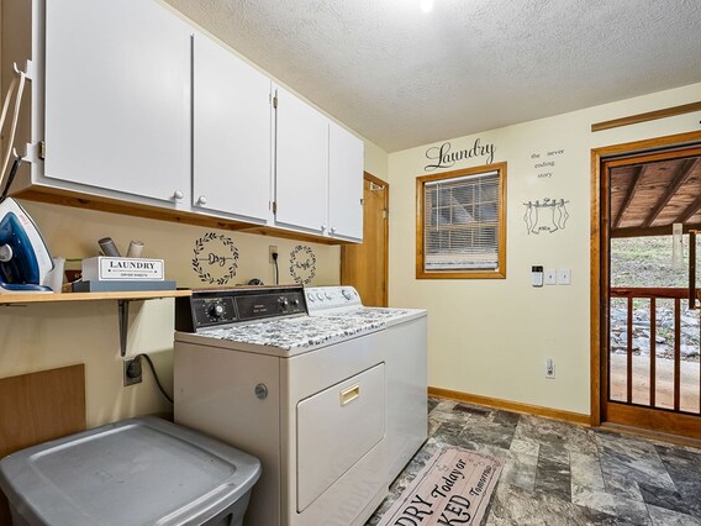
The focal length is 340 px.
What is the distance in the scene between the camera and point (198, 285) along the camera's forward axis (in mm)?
1781

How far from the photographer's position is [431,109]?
2660 mm

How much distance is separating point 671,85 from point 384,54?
6.77ft

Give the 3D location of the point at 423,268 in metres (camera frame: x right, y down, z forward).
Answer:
(0.75, 0.06, 3.44)

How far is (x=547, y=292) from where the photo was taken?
9.22 ft

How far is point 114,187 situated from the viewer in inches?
45.2

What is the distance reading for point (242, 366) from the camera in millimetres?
1212

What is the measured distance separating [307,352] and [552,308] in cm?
242

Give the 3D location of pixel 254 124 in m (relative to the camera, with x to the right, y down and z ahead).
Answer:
(-0.46, -0.66, 1.64)

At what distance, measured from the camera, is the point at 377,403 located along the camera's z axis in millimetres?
1655

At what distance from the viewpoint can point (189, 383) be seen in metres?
1.38

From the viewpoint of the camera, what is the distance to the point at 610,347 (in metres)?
2.71

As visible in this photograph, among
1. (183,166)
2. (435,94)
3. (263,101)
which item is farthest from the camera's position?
(435,94)

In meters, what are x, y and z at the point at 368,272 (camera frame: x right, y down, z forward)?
(0.18, 0.09, 3.29)

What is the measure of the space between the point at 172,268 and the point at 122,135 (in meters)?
0.69

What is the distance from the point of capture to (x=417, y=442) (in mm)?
2230

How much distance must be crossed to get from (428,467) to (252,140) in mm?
2126

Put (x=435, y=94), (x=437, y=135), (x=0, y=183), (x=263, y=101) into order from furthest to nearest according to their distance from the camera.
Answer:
1. (x=437, y=135)
2. (x=435, y=94)
3. (x=263, y=101)
4. (x=0, y=183)

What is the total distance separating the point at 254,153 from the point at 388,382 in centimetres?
133

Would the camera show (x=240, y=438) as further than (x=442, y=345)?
No

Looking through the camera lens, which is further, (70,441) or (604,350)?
(604,350)

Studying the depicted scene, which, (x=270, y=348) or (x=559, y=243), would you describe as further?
(x=559, y=243)

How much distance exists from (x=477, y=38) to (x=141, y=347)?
7.60ft
